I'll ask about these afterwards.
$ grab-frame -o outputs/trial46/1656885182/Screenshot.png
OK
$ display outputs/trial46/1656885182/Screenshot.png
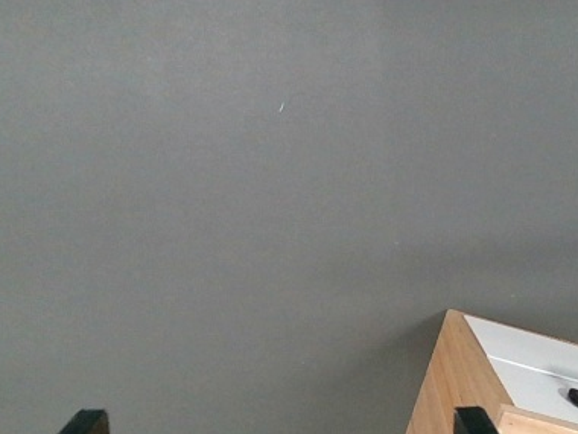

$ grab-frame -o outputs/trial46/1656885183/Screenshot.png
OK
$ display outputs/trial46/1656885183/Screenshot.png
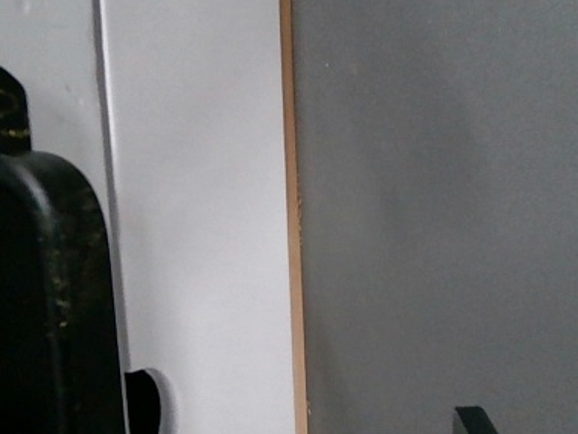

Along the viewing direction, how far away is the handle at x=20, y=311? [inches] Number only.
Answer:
5.3
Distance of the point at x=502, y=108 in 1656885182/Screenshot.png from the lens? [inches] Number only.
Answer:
21.4
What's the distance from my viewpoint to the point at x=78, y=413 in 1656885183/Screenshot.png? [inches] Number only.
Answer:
4.7
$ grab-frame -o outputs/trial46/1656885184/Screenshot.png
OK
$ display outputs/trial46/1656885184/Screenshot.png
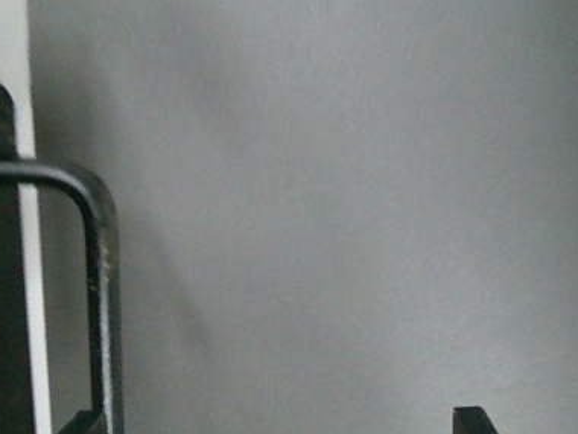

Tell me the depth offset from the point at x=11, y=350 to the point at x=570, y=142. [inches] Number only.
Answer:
5.2
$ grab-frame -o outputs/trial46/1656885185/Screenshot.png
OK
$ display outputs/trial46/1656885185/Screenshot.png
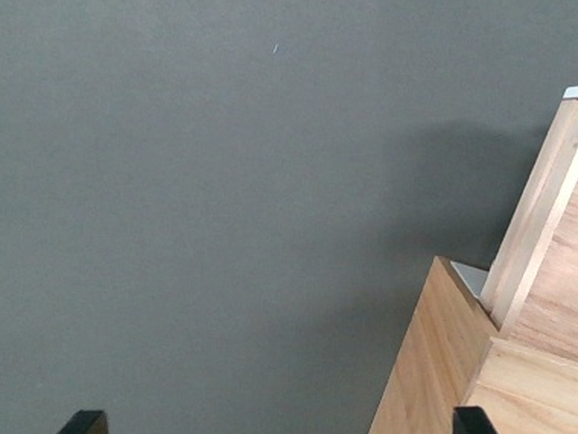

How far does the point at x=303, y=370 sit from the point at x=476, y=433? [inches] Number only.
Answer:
20.0
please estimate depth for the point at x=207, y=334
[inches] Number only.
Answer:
24.5
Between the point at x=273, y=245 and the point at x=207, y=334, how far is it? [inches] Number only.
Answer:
4.7
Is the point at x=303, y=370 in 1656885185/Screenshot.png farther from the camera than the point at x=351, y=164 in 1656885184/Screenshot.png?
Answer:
Yes.
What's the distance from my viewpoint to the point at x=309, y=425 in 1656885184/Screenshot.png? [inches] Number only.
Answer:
13.4
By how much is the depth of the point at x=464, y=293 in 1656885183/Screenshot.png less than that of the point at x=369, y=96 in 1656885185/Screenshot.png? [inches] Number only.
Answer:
12.5
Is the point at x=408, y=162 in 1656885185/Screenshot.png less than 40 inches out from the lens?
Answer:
Yes.
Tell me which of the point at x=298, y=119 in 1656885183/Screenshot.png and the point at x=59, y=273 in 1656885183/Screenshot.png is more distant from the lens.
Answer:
point at x=298, y=119 in 1656885183/Screenshot.png
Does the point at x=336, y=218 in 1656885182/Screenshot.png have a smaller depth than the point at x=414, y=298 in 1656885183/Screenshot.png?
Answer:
No.
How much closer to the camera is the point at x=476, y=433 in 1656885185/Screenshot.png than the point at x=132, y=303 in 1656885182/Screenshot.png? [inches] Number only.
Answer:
18.8
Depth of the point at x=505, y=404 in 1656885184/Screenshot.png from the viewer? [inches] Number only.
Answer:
13.3
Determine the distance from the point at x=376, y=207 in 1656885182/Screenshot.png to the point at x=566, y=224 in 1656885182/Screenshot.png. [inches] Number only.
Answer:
7.3
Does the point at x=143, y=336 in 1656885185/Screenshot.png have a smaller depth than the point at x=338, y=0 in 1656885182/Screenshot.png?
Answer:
No.
